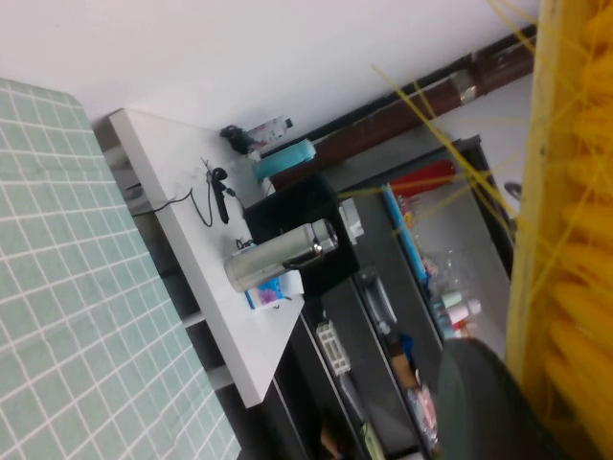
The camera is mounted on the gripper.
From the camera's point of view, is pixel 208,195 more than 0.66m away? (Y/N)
Y
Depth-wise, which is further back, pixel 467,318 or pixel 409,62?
It's pixel 467,318.
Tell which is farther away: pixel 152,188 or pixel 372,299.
Looks like pixel 372,299.
